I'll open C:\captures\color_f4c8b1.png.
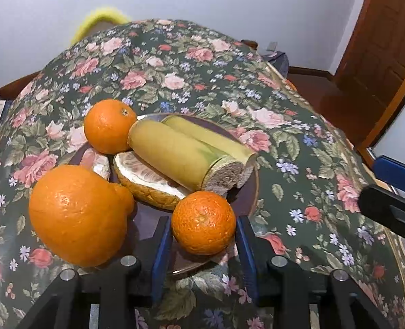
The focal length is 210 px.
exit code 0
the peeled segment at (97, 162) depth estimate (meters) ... 0.19
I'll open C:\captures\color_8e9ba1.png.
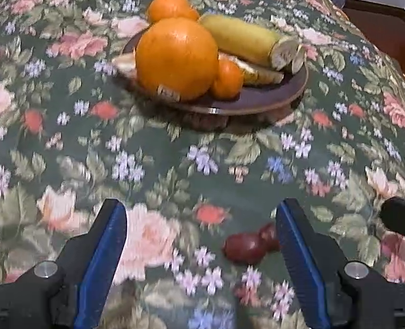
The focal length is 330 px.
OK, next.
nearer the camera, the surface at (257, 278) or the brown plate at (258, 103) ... surface at (257, 278)
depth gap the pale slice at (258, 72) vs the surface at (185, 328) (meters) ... 0.13
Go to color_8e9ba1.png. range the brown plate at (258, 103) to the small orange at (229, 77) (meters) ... 0.04
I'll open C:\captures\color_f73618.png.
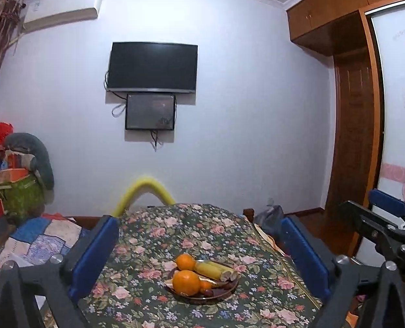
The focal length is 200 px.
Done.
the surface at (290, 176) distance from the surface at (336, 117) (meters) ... 0.96
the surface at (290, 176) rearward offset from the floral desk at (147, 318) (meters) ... 1.72
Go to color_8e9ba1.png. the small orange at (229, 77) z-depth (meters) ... 0.28
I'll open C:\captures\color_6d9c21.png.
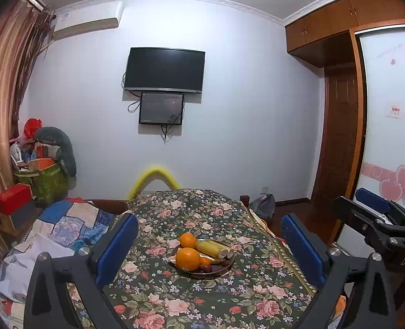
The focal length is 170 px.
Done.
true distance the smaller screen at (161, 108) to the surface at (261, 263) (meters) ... 1.40
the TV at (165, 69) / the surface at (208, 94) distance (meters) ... 0.49
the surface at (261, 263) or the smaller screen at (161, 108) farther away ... smaller screen at (161, 108)
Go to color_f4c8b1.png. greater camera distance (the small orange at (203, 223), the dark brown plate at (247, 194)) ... dark brown plate
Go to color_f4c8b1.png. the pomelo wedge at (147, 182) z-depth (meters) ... 0.16
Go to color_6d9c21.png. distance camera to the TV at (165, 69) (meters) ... 1.39
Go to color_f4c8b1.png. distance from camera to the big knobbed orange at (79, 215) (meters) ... 0.09
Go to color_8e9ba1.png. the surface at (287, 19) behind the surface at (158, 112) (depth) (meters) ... 0.16
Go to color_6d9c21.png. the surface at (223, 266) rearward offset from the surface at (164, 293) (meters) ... 0.10
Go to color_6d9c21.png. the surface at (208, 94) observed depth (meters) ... 1.60
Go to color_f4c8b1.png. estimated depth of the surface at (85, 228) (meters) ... 0.09
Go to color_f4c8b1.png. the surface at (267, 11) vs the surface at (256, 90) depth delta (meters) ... 0.85
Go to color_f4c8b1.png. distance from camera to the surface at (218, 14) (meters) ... 1.14
